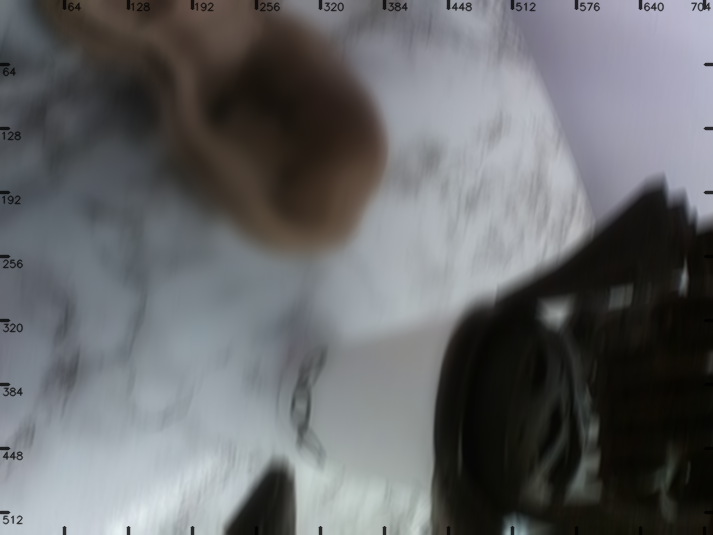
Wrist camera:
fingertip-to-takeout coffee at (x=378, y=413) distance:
3 in
